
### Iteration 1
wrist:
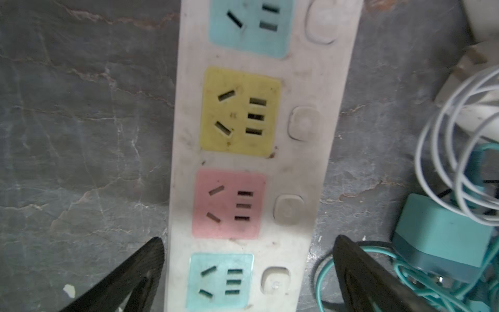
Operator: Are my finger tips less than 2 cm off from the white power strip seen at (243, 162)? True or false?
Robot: false

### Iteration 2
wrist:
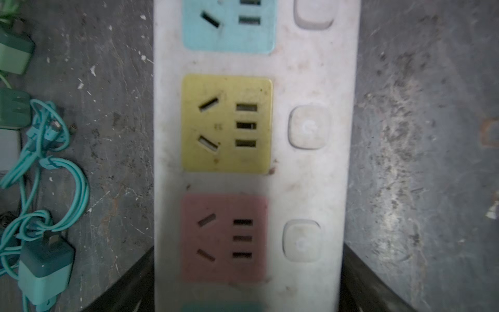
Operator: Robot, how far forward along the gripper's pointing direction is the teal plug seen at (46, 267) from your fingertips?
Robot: 4.2 cm in the pointing direction.
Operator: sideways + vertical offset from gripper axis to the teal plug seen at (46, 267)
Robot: 19.3 cm to the left and 8.3 cm down should do it.
